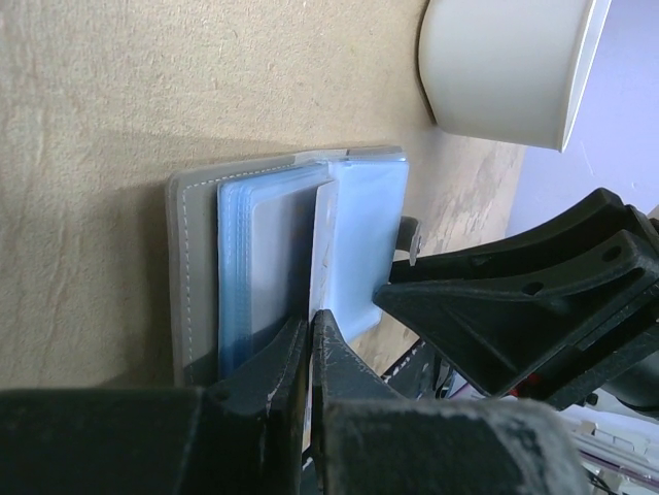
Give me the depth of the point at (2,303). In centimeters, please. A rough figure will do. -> 8 cm.
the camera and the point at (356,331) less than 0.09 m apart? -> No.
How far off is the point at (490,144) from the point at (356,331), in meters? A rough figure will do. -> The distance is about 0.31 m.
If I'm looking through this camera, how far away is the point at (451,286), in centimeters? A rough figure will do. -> It's roughly 20 cm from the lens.
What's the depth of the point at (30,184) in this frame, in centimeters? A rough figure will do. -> Close to 8 cm.
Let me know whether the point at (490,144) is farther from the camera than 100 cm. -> No.
